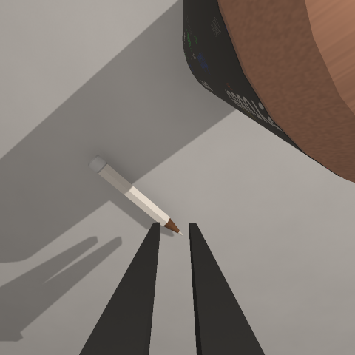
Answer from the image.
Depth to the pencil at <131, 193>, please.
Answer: 15.2 cm.
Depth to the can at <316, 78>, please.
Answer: 1.7 cm.
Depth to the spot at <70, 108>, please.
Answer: 13.5 cm.
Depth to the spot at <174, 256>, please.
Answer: 19.5 cm.
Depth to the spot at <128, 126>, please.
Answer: 14.0 cm.
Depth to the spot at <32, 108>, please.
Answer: 13.6 cm.
